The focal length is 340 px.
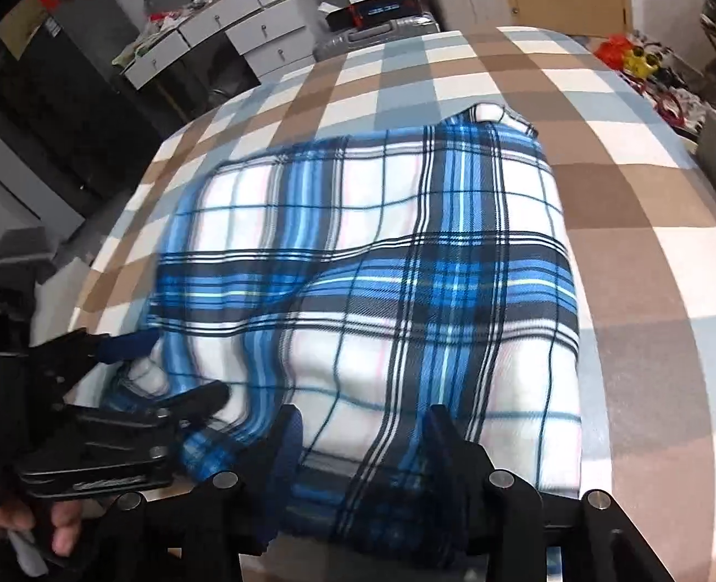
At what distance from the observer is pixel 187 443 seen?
138mm

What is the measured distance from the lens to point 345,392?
0.432ft

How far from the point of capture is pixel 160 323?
7.32 inches

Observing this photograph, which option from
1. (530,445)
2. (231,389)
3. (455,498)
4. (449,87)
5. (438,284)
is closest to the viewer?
(455,498)

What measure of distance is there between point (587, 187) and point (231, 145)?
369mm

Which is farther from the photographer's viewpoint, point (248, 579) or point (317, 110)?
point (317, 110)

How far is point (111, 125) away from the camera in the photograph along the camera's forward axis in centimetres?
130.9

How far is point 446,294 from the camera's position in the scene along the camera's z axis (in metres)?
0.13

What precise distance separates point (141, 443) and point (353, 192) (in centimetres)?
15.7

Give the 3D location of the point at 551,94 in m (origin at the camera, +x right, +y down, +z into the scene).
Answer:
(0.163, -0.175, 0.226)

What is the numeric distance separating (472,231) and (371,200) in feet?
0.18

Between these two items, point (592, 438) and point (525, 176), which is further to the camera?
point (525, 176)

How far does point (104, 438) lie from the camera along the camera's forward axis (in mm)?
111

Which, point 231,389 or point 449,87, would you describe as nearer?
point 231,389

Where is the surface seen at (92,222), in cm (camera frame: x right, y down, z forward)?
(-200.3, -57.5, 198.4)

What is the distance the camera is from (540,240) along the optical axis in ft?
0.41

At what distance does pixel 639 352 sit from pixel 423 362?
0.10m

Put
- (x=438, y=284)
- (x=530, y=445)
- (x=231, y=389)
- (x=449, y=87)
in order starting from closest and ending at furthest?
(x=530, y=445), (x=438, y=284), (x=231, y=389), (x=449, y=87)

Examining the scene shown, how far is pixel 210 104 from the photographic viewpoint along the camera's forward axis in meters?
1.43

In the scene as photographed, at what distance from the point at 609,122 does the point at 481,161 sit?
155 mm

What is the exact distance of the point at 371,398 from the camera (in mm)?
127

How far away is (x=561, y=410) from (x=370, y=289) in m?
0.09

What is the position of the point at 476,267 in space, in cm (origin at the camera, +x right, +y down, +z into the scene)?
(4.7, -1.0, 13.0)
